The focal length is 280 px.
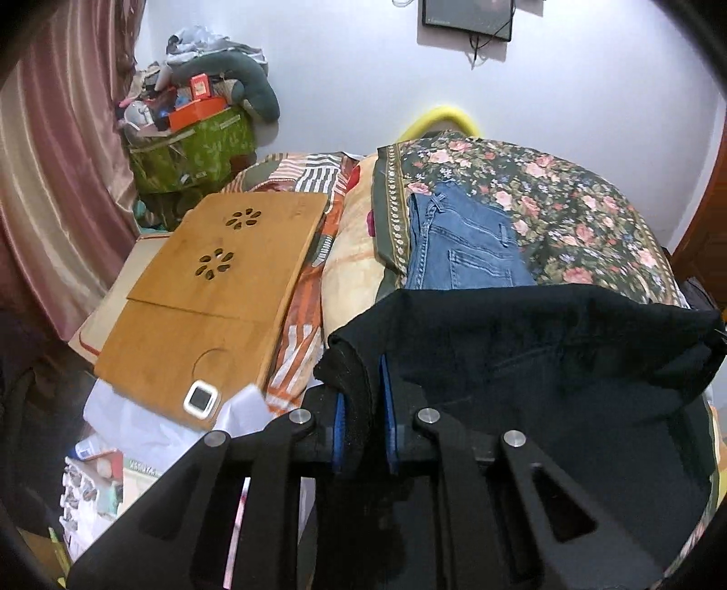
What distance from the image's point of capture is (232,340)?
353 millimetres

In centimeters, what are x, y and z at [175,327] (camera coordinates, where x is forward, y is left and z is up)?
(35.9, 29.3, -5.4)

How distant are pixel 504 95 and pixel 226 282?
1.412m

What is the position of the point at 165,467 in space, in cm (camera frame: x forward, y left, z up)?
(28.5, 31.0, -27.3)

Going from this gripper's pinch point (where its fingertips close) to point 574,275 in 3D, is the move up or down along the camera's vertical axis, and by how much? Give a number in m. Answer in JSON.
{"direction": "up", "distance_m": 0.060}

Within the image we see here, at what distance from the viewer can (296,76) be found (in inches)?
41.05

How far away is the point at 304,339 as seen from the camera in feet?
1.318

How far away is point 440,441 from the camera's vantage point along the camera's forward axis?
6.7cm

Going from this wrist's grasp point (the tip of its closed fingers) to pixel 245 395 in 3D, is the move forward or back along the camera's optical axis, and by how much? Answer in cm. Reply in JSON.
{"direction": "forward", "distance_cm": 15.2}

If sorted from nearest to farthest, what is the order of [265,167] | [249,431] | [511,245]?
1. [249,431]
2. [511,245]
3. [265,167]

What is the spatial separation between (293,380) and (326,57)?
1369 mm

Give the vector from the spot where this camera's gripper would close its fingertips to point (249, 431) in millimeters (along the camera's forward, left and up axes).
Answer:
(145, 133, -126)

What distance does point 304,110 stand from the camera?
118.9 cm

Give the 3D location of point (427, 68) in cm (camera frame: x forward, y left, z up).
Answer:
(96.0, -29.0, 103.3)

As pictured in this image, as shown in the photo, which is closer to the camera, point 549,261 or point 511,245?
point 549,261

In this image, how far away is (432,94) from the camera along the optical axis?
41.59 inches

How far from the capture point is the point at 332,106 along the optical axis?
1.168m

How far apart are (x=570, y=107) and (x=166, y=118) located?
1.936 m

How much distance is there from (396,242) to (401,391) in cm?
36.6

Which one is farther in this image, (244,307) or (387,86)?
(387,86)

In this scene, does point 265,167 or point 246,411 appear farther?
point 265,167

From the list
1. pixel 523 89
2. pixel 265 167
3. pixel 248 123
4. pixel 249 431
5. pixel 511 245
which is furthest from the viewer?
pixel 248 123

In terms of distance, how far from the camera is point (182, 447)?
0.312 metres

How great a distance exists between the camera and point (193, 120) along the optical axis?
824 mm

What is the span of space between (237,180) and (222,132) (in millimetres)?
500

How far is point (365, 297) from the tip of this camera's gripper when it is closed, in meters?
0.247

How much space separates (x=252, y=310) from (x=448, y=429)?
14.47 inches
